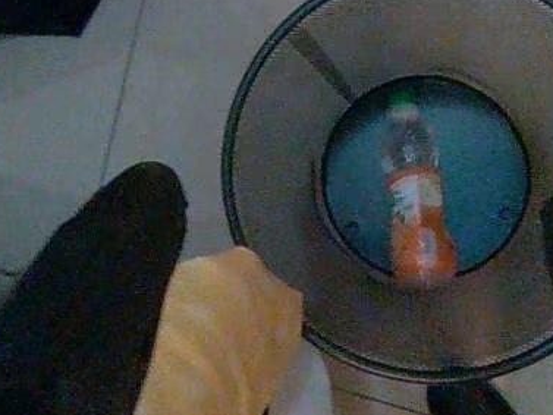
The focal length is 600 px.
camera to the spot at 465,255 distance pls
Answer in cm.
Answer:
About 56.3cm
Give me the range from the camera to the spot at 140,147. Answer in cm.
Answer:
About 69.5cm
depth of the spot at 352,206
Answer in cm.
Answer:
About 58.4cm
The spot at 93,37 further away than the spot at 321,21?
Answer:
Yes
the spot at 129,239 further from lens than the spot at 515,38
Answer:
No
